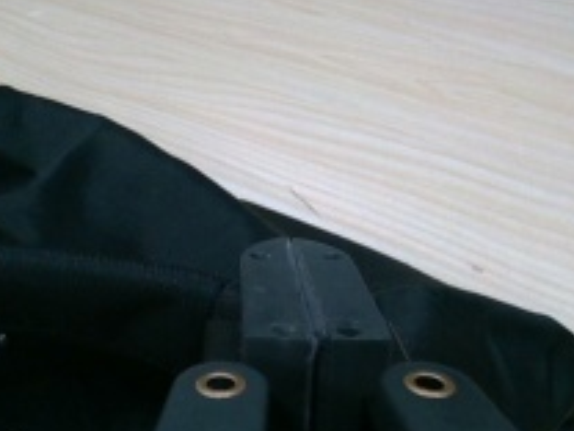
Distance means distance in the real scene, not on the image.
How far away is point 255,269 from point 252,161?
0.741 feet

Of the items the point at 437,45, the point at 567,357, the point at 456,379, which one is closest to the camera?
the point at 456,379

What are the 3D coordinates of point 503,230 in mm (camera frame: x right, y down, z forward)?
(99, 7, 285)

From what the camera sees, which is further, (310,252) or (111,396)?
(111,396)

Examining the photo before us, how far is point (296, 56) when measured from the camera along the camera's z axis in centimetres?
42.6

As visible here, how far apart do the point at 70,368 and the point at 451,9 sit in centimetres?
37.9

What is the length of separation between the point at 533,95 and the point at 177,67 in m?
0.231

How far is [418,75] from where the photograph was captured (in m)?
0.394

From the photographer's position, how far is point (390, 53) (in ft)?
1.375

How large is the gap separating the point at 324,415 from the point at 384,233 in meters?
0.212

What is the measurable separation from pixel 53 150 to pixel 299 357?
28.3cm

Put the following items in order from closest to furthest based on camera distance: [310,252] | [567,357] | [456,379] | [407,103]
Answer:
1. [456,379]
2. [310,252]
3. [567,357]
4. [407,103]

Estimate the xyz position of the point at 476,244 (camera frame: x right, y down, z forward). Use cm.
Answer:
(8.5, 1.4, 27.9)

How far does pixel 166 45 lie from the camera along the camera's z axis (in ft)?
1.485

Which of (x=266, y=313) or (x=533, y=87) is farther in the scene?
(x=533, y=87)

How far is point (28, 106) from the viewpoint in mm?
355

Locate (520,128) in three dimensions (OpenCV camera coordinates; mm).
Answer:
(128, -47, 346)

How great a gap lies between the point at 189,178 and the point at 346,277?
0.686 feet

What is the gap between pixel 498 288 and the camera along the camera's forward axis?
259mm

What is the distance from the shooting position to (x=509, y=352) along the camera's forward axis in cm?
21.1

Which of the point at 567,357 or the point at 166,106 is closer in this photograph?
the point at 567,357

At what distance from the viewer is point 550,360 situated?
0.213 m

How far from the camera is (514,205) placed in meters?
0.298
